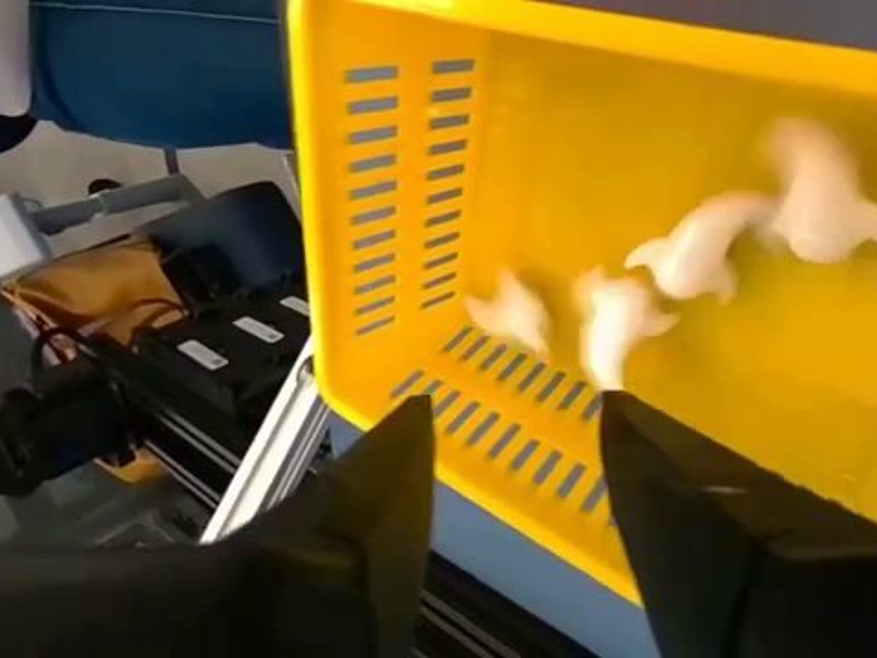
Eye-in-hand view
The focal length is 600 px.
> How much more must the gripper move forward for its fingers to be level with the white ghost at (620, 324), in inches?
2 inches along the approach axis.
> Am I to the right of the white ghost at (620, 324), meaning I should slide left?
no
